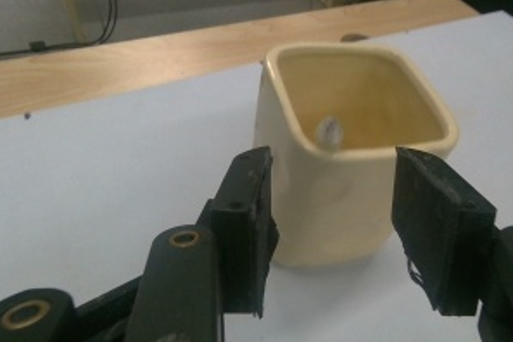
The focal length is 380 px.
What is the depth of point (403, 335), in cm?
22.0
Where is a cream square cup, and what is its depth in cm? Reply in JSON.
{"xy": [353, 83], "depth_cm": 22.1}
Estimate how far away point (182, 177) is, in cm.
26.5
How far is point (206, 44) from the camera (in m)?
0.405
